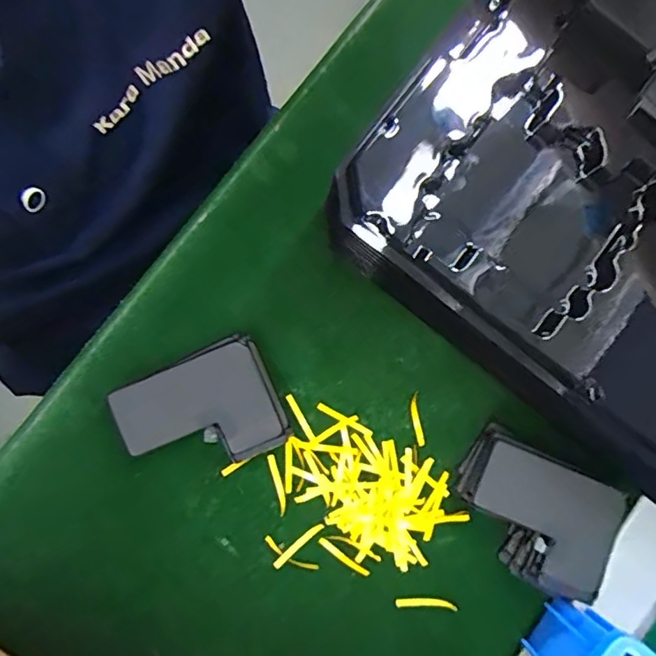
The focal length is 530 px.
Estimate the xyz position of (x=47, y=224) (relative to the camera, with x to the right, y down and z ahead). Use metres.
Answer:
(-0.143, -0.053, 0.270)

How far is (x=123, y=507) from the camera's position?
28.8 centimetres

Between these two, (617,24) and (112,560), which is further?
(112,560)

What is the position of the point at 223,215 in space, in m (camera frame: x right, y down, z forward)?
(-0.059, -0.063, 0.301)

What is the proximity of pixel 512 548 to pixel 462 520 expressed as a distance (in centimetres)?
3.1

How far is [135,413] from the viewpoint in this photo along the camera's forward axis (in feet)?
0.90

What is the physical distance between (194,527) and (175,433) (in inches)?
2.20

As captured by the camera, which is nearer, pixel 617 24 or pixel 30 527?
pixel 617 24

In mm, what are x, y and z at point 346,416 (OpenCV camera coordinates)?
(10, 49, 298)

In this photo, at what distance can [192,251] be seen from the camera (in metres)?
0.30

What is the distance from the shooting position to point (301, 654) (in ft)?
0.94

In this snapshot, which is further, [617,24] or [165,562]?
[165,562]

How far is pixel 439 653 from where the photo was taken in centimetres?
29.2

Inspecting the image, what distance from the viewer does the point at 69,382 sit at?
0.29 m

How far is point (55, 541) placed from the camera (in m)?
0.28

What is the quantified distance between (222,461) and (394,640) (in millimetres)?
136

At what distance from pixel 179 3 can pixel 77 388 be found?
0.643 feet

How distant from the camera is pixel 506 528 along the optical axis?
0.30 m

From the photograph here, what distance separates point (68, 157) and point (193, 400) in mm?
134

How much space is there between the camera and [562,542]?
276mm

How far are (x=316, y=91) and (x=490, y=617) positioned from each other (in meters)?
0.31
